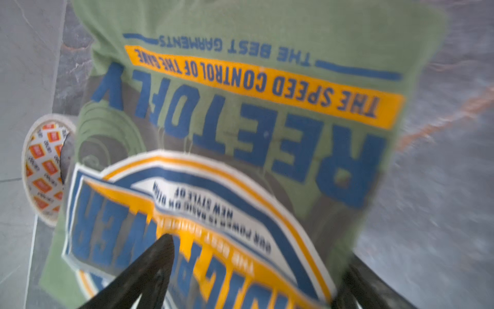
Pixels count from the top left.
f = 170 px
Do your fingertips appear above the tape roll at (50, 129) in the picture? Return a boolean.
False.
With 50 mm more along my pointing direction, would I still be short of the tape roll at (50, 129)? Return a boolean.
True
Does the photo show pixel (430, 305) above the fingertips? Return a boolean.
False.
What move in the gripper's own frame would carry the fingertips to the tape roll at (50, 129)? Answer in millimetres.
Move the gripper 179 mm left, 31 mm up and 90 mm forward.
